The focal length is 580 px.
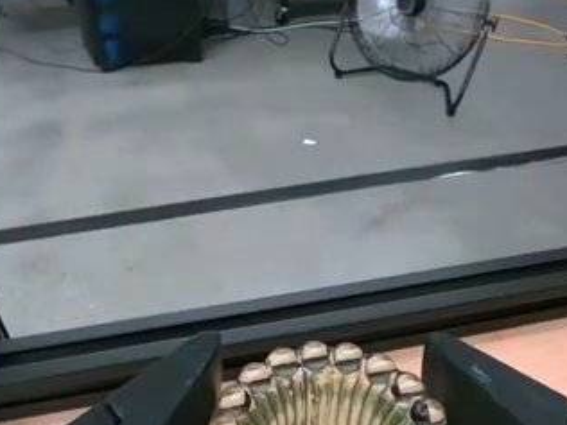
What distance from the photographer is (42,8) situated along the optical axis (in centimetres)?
300.3

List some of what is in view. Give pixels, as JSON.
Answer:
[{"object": "metal frame rail", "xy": [225, 332]}]

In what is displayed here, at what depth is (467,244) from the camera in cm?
155.1

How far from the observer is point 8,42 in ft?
8.663

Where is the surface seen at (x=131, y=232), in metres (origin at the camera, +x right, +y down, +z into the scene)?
(-0.415, 0.056, 1.577)

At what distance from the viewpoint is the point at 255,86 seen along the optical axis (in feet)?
7.510

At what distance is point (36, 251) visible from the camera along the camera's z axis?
4.958 ft

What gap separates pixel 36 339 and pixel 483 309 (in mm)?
159

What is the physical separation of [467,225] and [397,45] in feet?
2.693

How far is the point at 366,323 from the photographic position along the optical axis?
203 millimetres

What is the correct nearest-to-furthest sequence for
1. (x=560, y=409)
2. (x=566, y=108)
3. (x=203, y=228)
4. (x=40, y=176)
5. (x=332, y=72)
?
(x=560, y=409) → (x=203, y=228) → (x=40, y=176) → (x=566, y=108) → (x=332, y=72)

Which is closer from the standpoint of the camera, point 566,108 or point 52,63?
point 566,108

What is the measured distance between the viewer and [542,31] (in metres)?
2.777

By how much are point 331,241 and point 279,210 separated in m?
0.193

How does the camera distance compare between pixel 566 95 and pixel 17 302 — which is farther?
pixel 566 95

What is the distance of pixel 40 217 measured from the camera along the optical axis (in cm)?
162.5

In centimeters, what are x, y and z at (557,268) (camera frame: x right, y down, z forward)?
(10.6, 2.2, 22.6)

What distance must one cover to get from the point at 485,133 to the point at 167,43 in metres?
1.297
